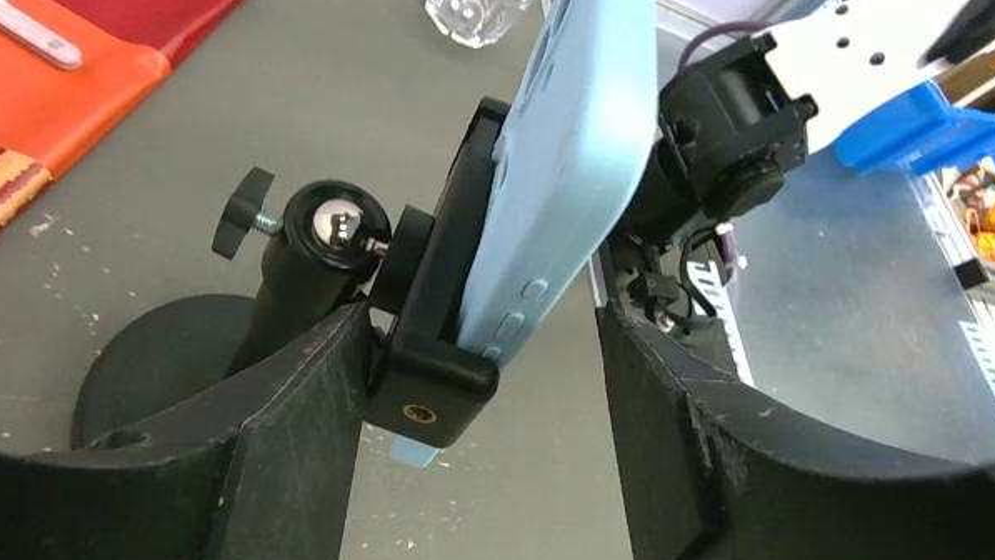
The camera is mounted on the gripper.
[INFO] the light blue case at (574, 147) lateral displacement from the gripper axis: Right 1.2 cm
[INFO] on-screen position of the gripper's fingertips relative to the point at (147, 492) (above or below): Above
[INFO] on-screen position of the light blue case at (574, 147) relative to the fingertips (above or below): Above
